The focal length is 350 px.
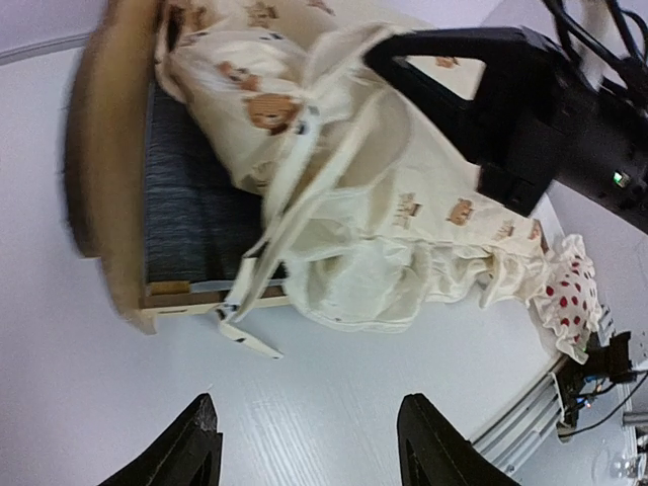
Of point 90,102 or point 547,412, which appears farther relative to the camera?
point 547,412

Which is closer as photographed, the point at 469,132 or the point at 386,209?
the point at 469,132

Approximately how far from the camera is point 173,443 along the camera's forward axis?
64 mm

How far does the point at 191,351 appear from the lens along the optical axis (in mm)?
311

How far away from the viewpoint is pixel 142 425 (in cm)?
26.7

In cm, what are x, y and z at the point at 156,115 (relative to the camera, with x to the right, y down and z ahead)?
(-15.3, -11.8, 29.6)

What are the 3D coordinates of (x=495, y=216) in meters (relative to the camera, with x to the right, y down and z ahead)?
(0.181, -0.021, 0.311)

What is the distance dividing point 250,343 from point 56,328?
0.665 ft

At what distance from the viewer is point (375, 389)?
364 mm

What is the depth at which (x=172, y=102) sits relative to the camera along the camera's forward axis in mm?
308

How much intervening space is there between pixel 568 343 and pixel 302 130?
1.950 feet

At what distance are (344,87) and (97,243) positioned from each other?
136 millimetres

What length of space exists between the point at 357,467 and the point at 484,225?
0.29 m

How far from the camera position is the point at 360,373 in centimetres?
36.5

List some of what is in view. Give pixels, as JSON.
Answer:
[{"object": "tiny green light", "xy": [617, 179]}]

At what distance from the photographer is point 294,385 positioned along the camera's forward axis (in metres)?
0.34

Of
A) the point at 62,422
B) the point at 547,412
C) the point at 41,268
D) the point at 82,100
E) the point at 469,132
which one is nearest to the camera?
the point at 82,100

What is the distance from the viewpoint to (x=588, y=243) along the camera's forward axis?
60.4 cm
